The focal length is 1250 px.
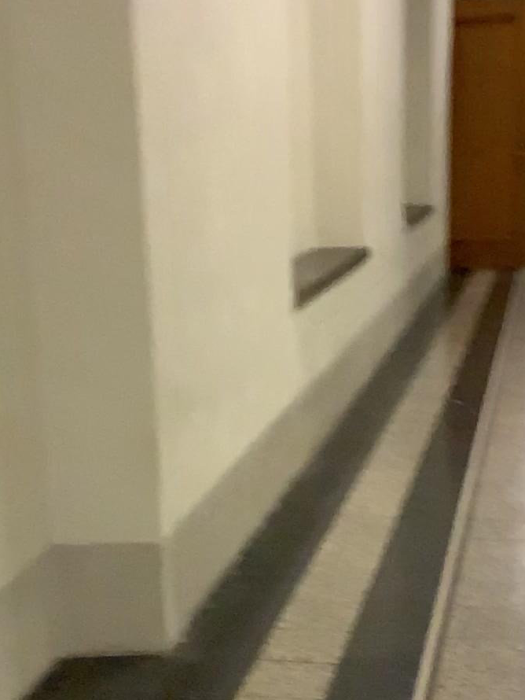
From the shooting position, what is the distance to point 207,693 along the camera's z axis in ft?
9.47

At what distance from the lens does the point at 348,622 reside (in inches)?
130

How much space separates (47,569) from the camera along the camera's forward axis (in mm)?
2999

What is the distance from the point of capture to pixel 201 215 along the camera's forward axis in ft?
11.3

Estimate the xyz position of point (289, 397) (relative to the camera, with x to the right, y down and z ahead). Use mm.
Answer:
(97, 172, 4455)

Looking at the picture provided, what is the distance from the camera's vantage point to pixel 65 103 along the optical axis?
2.91 m

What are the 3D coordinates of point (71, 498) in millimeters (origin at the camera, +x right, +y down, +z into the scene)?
(-458, 356, 3003)

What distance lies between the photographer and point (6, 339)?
284cm

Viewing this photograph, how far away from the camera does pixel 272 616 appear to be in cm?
334

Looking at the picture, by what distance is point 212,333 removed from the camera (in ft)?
11.7

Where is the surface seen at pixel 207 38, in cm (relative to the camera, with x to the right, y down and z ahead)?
(-15, -84, 347)

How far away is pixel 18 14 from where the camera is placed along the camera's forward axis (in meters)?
2.88
